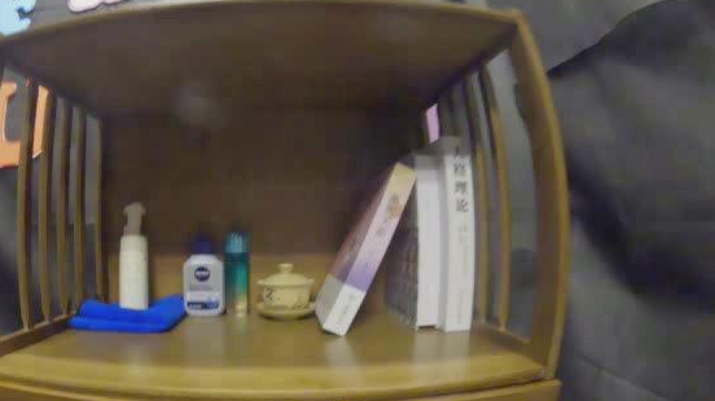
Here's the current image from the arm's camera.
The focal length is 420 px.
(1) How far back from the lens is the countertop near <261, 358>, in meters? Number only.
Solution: 0.377
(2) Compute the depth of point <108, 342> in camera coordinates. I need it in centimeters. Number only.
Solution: 38.1
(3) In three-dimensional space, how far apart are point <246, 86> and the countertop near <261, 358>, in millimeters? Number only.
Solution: 407
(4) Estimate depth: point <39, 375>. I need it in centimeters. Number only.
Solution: 25.2
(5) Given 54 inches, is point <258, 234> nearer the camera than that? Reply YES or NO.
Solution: YES.
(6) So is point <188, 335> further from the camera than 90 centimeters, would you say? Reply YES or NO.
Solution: NO.
